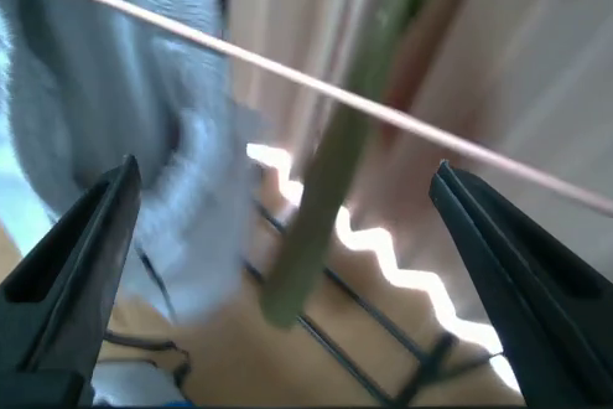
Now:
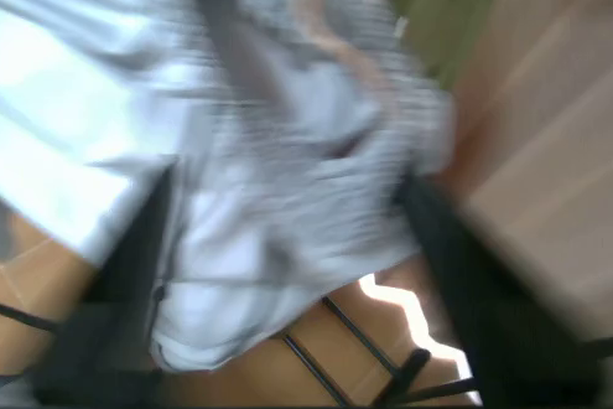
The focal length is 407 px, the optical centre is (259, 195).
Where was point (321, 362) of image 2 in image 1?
[347, 351]
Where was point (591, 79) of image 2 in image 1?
[576, 48]
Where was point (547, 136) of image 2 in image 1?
[543, 108]
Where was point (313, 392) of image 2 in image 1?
[343, 381]
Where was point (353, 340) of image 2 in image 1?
[378, 327]
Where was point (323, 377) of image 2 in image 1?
[351, 365]
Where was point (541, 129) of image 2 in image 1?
[536, 102]
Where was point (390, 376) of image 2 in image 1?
[418, 361]
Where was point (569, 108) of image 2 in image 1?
[559, 78]
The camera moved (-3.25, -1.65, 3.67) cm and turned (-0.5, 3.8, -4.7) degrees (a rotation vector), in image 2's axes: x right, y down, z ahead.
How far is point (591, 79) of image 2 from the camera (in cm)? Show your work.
In image 1: (576, 48)
Lens distortion: small
Without the rotation = (576, 48) rotated by (0.5, -3.8, 4.7) degrees = (546, 75)
Disparity in x = 546 - 591 = -45 px
Pixels from centre = 546 - 259 = 287 px
Depth = (focal length · move right - pixels from centre · move ahead) / disparity = (407 · (-3.25) - 287 · 3.67) / (-45) = (-1322.75 - 1053.29) / (-45) = -2376.04 / (-45) = 52.8 cm
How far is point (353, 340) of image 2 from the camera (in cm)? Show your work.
In image 1: (378, 327)
Lens distortion: small
Without the rotation = (378, 327) rotated by (0.5, -3.8, 4.7) degrees = (338, 329)
Disparity in x = 338 - 353 = -15 px
Pixels from centre = 338 - 259 = 79 px
Depth = (focal length · move right - pixels from centre · move ahead) / disparity = (407 · (-3.25) - 79 · 3.67) / (-15) = (-1322.75 - 289.93) / (-15) = -1612.68 / (-15) = 107.5 cm
